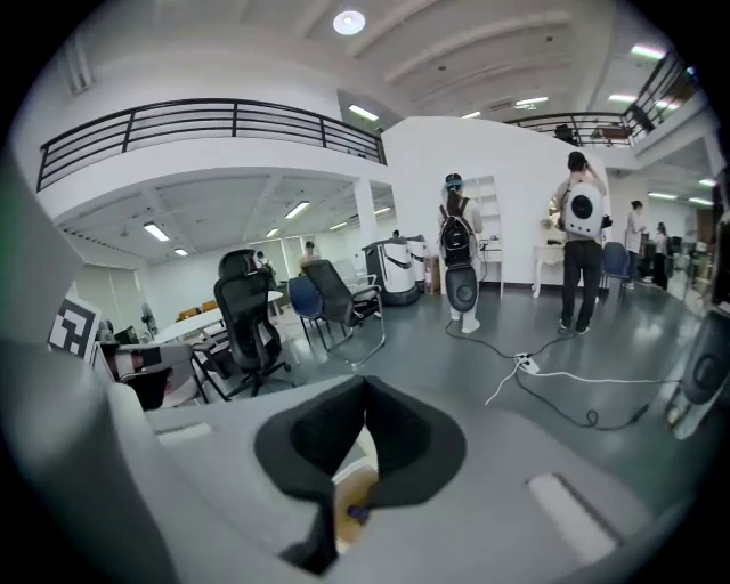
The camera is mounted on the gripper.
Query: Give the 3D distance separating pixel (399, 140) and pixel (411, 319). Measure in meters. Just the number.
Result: 3.71
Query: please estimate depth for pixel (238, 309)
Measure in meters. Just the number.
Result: 0.94
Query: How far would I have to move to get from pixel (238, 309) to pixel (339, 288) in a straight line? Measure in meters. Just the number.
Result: 0.75
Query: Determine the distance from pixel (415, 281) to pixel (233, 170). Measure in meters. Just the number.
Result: 3.33
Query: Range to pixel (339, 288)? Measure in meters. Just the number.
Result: 1.38
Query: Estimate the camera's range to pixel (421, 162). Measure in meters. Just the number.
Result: 2.86
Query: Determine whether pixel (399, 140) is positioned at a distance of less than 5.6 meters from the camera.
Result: Yes
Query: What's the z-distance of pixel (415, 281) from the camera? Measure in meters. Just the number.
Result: 3.15
